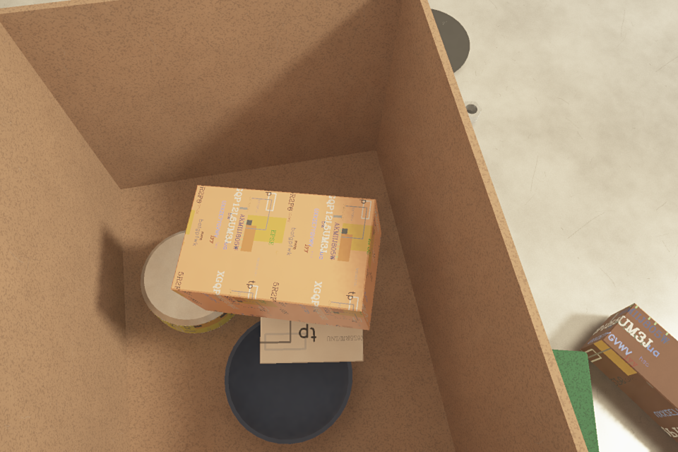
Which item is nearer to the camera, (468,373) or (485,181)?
(485,181)

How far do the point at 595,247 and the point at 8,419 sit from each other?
47.7cm

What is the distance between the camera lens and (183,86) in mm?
401

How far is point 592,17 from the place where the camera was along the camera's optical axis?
2.057 ft

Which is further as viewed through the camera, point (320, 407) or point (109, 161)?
point (109, 161)

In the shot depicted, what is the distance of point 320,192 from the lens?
518mm

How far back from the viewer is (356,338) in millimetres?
404

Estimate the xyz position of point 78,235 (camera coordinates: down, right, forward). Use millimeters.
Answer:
(7, -188, 386)

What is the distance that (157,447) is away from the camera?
421 millimetres

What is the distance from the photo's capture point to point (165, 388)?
43.9cm

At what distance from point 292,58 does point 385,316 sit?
229mm

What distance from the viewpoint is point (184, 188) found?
0.515m

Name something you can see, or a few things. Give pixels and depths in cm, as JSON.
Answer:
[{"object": "bowl", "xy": [284, 393], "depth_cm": 43.7}]

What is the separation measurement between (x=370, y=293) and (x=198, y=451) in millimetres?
195

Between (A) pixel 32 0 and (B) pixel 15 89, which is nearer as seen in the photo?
(B) pixel 15 89

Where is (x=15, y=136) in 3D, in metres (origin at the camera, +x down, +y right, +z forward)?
(-0.052, -0.190, 0.315)

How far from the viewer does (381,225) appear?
0.505m

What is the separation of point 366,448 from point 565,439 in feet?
0.725
